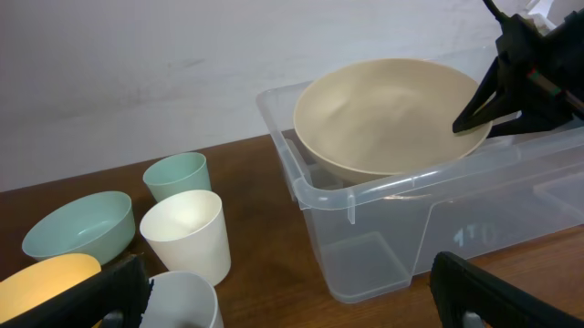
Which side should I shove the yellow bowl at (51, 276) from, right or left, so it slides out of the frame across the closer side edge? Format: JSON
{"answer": "right"}
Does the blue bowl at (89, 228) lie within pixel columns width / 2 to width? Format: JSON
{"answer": "no"}
